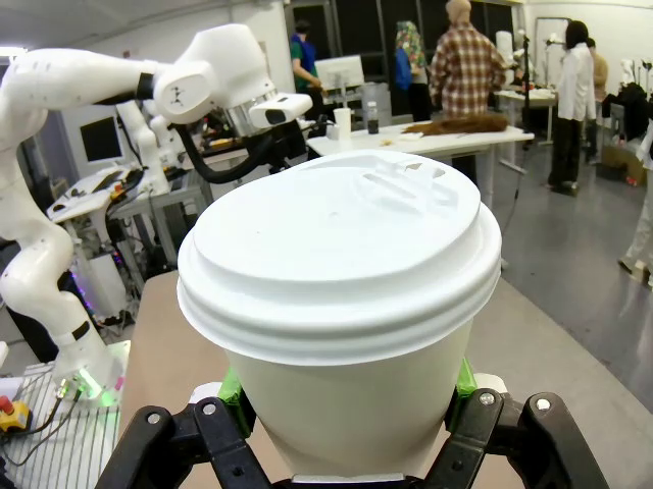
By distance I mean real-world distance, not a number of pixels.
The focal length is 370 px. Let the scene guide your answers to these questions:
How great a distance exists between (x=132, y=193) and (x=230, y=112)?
188.5 cm

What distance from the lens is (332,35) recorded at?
18.082ft

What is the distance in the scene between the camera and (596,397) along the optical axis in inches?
50.23

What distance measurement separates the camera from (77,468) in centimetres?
57.2

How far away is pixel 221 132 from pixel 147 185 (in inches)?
23.31

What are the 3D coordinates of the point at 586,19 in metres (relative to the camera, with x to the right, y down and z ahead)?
(3.757, -3.370, 3.627)

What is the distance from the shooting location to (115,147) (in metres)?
2.492

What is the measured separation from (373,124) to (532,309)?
1.387 m

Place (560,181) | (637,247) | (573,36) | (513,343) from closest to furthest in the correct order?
1. (513,343)
2. (637,247)
3. (573,36)
4. (560,181)

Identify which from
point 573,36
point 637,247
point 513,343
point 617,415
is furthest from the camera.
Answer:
point 573,36

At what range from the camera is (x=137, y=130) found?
6.064 feet

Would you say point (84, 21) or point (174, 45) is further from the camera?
point (174, 45)

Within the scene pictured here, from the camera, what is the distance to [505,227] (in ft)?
9.110

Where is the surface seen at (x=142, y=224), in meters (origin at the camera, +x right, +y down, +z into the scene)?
(-1.299, -0.194, 2.401)

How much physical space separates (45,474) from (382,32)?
685.4 centimetres

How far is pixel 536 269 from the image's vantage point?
2243 millimetres

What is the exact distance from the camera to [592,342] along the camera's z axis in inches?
63.13

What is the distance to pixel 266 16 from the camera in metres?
5.235

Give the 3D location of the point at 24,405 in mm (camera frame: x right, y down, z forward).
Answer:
(-781, 399, 668)

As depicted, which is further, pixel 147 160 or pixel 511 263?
pixel 511 263

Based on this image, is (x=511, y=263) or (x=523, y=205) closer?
(x=511, y=263)

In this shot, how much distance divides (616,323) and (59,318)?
98.32 inches

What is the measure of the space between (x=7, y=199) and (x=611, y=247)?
3.383 meters
